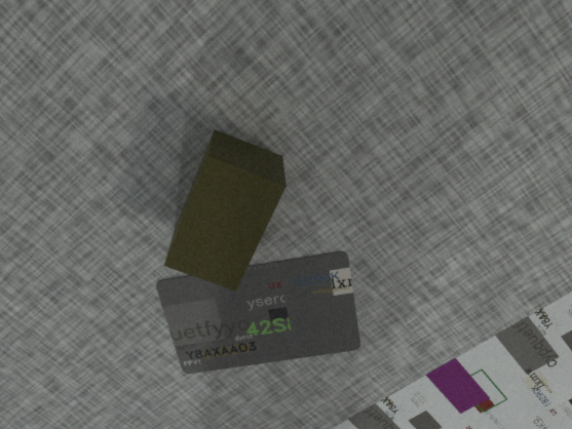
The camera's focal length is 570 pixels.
Query: what depth is the card at pixel [263, 314] at
Report lengths in mm. Roughly is fine. Digits only.
Result: 260
Query: What is the true 3D distance from the spot at [373, 98] to the card at pixel [263, 314]? Report lengths in mm. Roughly is fine. Digits only.
Result: 108
Query: The block at pixel [226, 210] is how far from the camera? Report lengths in mm. Roughly is fine. Digits only.
Result: 203
Query: distance camera the spot at [434, 230]
Report lengths in mm. Roughly is fine. Digits only.
Result: 245
Query: Is the camera closer to the spot at [373, 98] than to the spot at [215, 293]? Write 1 for yes and 0 for no.
Result: 1
